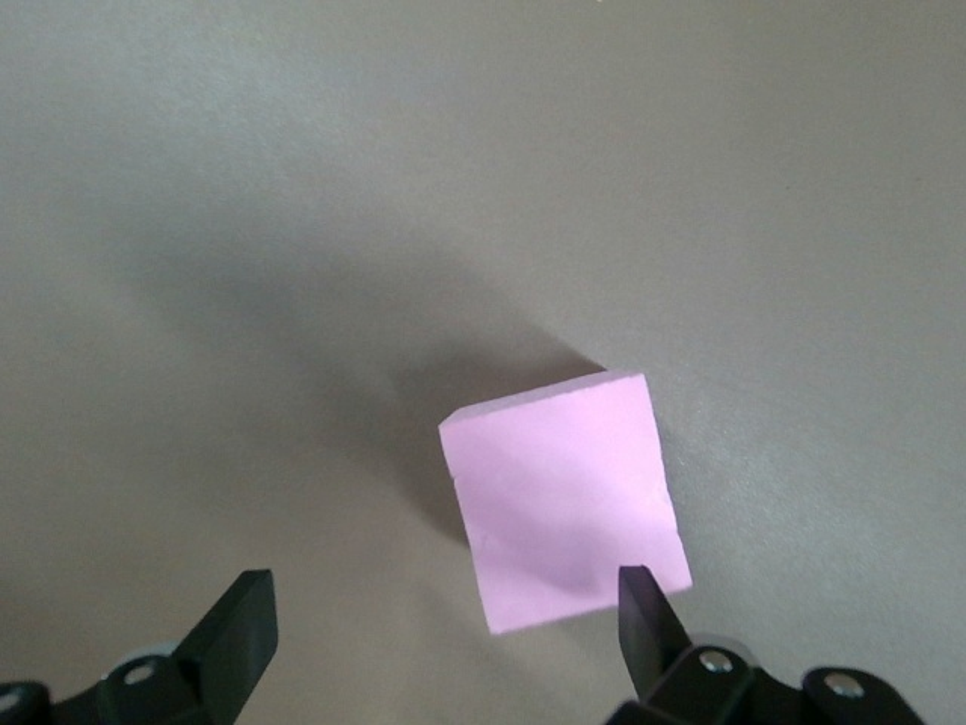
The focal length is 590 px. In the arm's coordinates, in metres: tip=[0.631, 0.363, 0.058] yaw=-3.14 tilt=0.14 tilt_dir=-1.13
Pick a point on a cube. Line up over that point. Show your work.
Cube: pixel (563, 502)
Going straight down, the gripper lands at: (466, 522)
Gap right in the picture ≈ 0.033 m
Gap up in the picture ≈ 0.021 m
Picture right, in the arm's axes = (cos(yaw), sin(yaw)) = (cos(-3.14), sin(-3.14)) = (-1.000, -0.002)
Picture up, in the arm's axes = (-sin(yaw), cos(yaw)) = (0.002, -1.000)
Move = gap right × picture right + gap up × picture up = 0.033 × (-1.000, -0.002) + 0.021 × (0.002, -1.000) = (-0.033, -0.021) m
Target = tip + move = (0.631, 0.363) + (-0.033, -0.021) = (0.598, 0.342) m
Distance to move = √((-0.033)² + (-0.021)²) = 0.039 m
Lined up before the move (within 0.02 m)? 0.039 ≥ 0.02, so no
